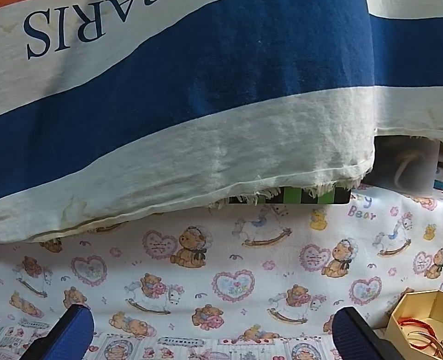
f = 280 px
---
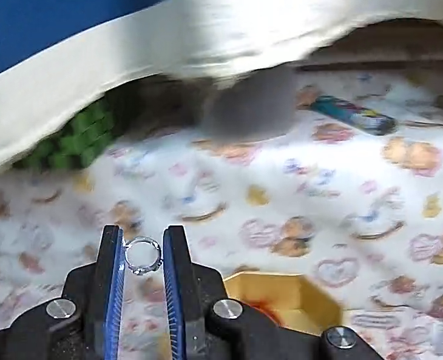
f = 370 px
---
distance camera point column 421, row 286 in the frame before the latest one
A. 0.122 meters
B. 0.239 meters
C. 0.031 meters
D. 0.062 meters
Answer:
B
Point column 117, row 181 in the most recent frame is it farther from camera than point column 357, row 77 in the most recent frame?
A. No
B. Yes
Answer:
A
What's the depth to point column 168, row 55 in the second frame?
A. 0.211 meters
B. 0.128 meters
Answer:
A
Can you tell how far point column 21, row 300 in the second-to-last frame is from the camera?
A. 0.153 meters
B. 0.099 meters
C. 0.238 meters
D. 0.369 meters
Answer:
C
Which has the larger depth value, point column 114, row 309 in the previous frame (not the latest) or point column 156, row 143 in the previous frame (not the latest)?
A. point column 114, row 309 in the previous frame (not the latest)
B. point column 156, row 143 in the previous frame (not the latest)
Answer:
A
